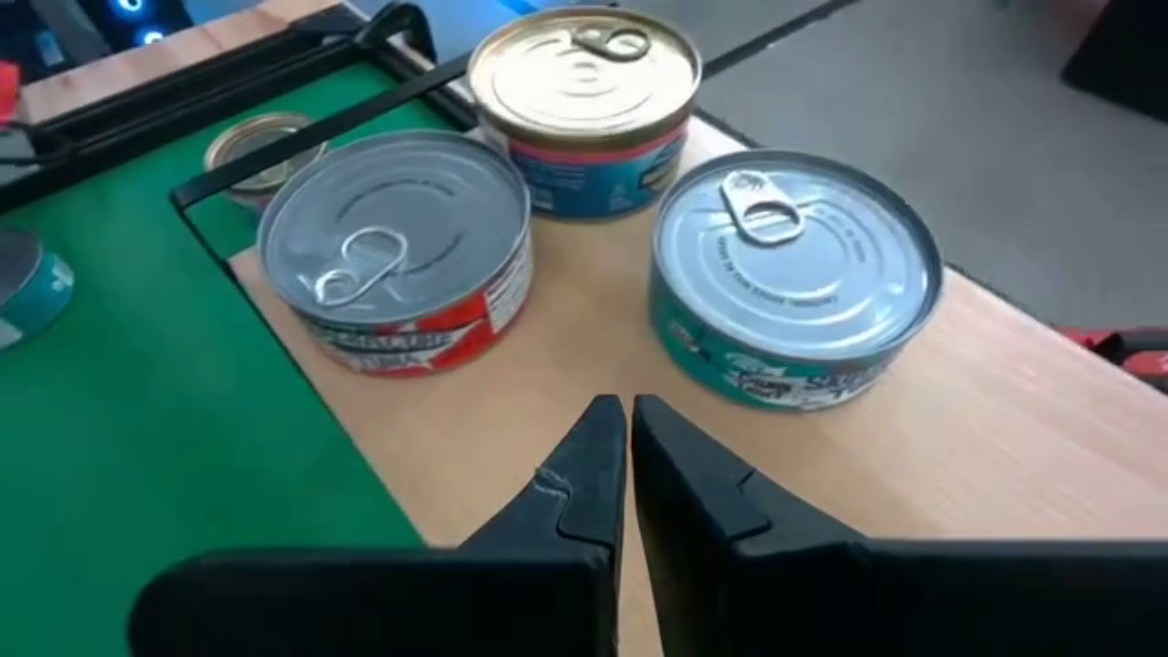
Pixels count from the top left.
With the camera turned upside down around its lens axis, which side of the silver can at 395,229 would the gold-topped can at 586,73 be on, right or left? left
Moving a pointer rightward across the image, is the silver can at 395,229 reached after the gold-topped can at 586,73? no
